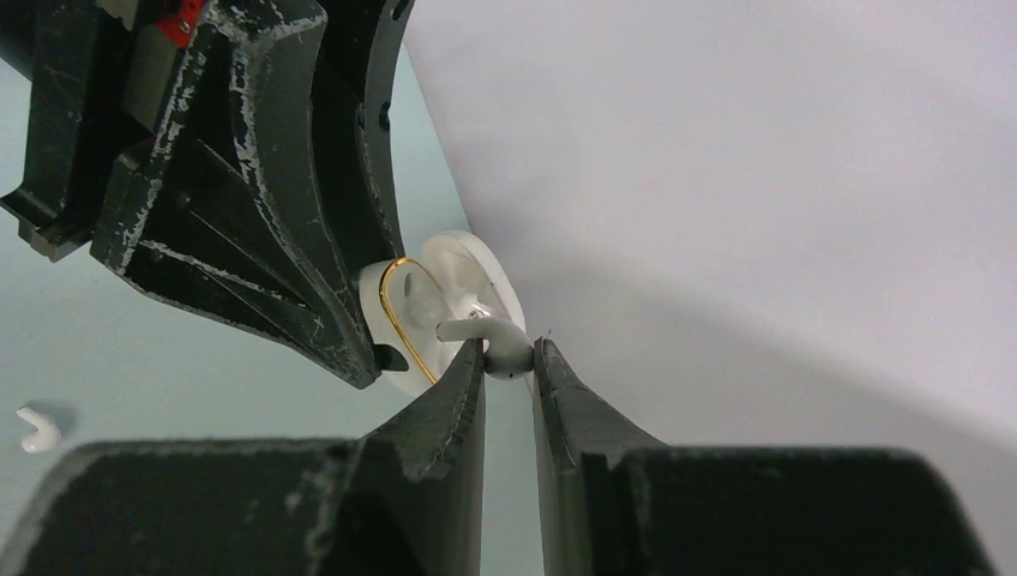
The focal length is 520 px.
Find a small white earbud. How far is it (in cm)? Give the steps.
Position in the image: (36, 443)
Edges: (36, 412), (43, 451)
Apparent size = sqrt((43 - 36)^2 + (451 - 412)^2) = 40 px
Physical size: about 2.6 cm
Distance = focal length * physical size / apparent size = 520 * 2.6 / 40 = 33.8 cm
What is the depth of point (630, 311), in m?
0.626
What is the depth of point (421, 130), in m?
0.704
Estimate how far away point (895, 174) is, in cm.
45.8
